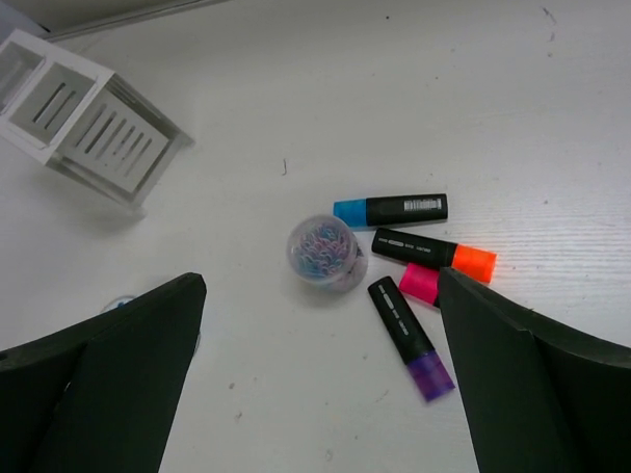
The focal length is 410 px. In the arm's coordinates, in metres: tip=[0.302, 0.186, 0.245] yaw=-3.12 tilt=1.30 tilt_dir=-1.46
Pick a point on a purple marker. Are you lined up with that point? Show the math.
Purple marker: at (426, 368)
Spot straight below the gripper: (408, 347)
Error right in the image ≈ 0.013 m
Error up in the image ≈ -0.017 m
Image right, in the arm's axes = (cos(yaw), sin(yaw)) = (cos(-3.12), sin(-3.12)) = (-1.000, -0.022)
Image up, in the arm's axes = (-sin(yaw), cos(yaw)) = (0.022, -1.000)
Move = error right * image right + error up * image up = 0.013 * (-1.000, -0.022) + (-0.017) * (0.022, -1.000) = (-0.013, 0.017) m
Target = tip + move = (0.302, 0.186) + (-0.013, 0.017) = (0.289, 0.203) m
Distance to move = sqrt((-0.013)^2 + 0.017^2) = 0.021 m
Lined up (within 0.02 m)? 0.021 >= 0.02, so no
